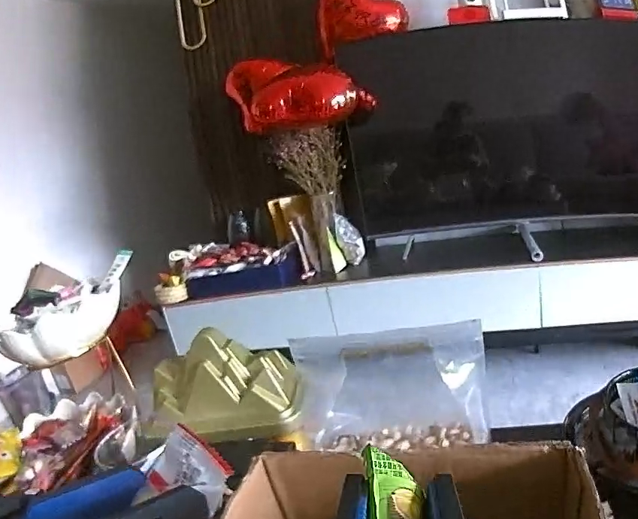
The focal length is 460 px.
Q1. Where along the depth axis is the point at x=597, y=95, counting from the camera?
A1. Roughly 50.3 in.

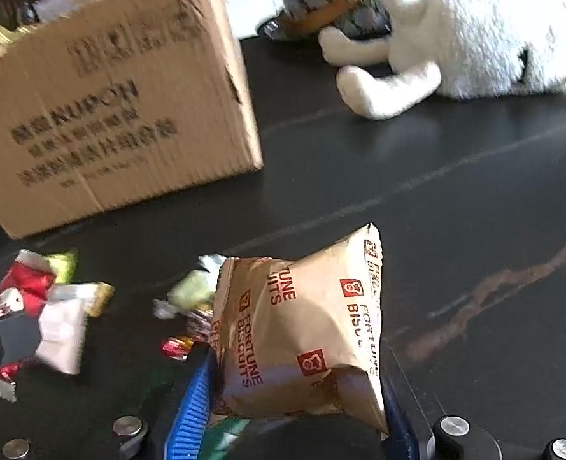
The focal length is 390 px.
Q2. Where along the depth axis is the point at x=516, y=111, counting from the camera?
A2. Roughly 11.5 in.

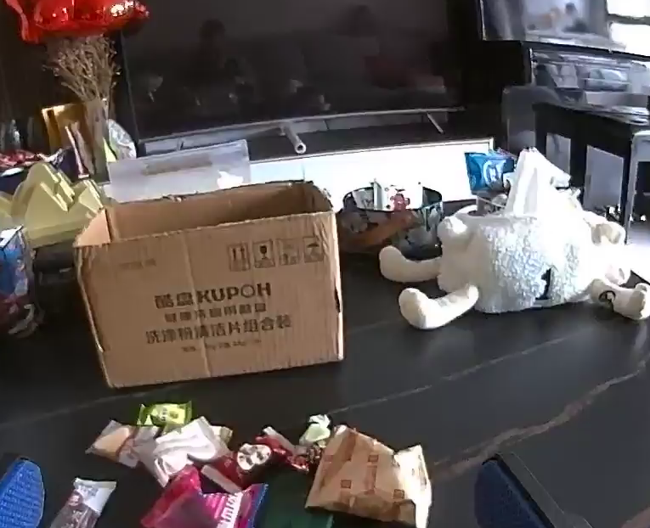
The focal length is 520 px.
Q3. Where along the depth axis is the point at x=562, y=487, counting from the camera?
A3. Roughly 13.1 in.

